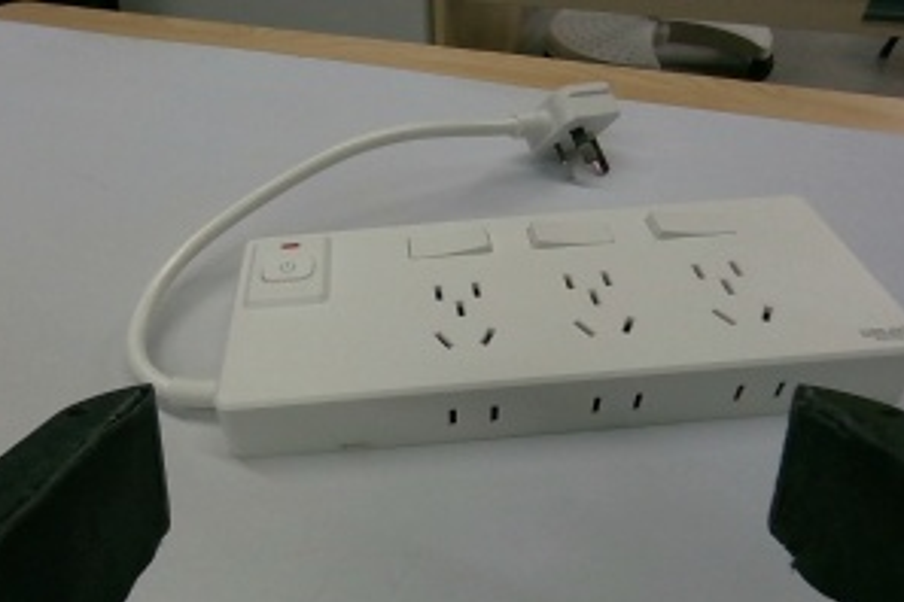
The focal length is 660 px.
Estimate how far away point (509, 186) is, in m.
0.313
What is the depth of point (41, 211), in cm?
32.3
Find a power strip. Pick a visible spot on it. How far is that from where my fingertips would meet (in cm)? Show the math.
Where the fingertips would meet: pixel (459, 402), depth ≈ 11.2 cm
Power strip: pixel (637, 314), depth ≈ 20.9 cm
Forward = object depth − fingertip depth = 20.9 − 11.2 = 9.7 cm
Right of the fingertips ≈ 6.4 cm
Down from the fingertips ≈ -2.2 cm
Straight-line distance = √(forward² + right² + down²) = √(9.7² + 6.4² + (-2.2)²) = 11.8 cm
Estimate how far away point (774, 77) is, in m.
1.842
